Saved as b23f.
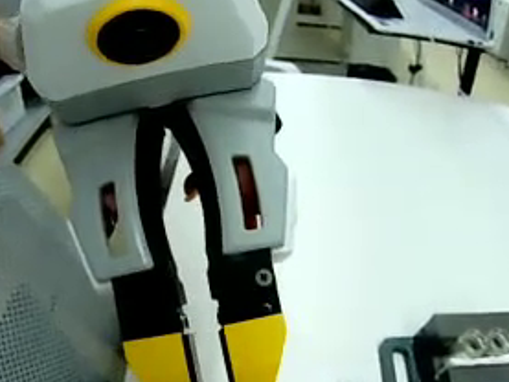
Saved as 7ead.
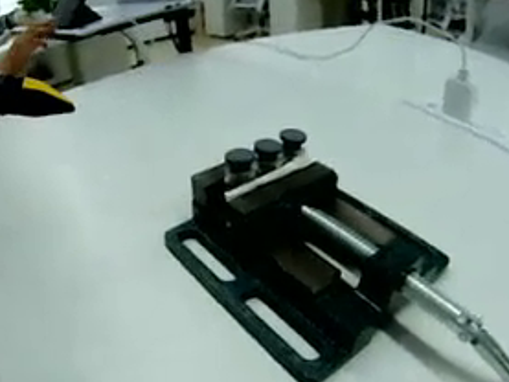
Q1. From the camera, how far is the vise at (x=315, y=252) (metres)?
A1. 0.220 m

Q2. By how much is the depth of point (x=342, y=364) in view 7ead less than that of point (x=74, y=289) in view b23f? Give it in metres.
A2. 0.063 m

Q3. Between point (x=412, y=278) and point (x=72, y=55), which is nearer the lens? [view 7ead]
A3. Point (x=412, y=278)

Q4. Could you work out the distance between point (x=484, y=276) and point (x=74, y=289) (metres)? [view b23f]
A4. 0.354 m

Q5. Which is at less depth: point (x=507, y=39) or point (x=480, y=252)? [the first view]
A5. Point (x=480, y=252)

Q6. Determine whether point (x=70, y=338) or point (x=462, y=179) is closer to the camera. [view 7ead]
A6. Point (x=70, y=338)

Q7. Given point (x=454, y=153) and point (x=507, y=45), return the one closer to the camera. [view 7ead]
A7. Point (x=454, y=153)

